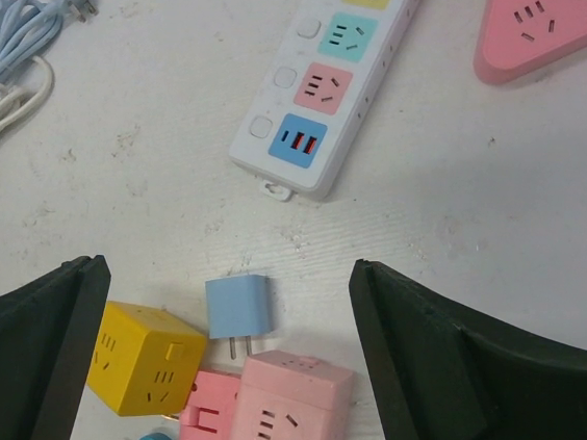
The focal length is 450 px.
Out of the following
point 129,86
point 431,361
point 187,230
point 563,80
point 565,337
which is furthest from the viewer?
point 129,86

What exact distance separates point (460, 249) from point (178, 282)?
0.21 m

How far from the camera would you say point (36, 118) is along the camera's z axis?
444mm

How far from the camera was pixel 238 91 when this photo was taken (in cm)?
38.1

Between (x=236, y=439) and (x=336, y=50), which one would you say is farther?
(x=336, y=50)

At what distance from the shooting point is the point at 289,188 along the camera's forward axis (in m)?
0.34

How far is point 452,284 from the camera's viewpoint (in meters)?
0.31

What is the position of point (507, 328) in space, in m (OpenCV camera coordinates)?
(0.041, 0.021, 0.094)

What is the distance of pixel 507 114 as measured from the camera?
0.32 metres

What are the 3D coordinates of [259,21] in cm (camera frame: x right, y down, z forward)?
(-3.0, -17.4, 38.9)

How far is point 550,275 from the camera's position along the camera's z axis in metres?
0.30

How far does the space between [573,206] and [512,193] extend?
0.03 metres

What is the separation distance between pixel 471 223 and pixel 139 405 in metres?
0.25

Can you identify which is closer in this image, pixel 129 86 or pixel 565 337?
pixel 565 337

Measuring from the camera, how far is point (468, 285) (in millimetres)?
306

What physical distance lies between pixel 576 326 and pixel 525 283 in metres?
0.03

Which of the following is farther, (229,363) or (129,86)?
(129,86)

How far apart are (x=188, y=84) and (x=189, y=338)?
0.733ft

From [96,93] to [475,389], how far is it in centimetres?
44.4

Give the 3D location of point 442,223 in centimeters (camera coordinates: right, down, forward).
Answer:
(9.9, 0.2, 31.8)

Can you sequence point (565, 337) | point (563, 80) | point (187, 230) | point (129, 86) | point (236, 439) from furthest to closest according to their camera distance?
point (129, 86)
point (187, 230)
point (563, 80)
point (565, 337)
point (236, 439)

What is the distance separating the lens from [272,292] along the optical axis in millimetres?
340

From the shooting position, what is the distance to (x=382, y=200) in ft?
1.09
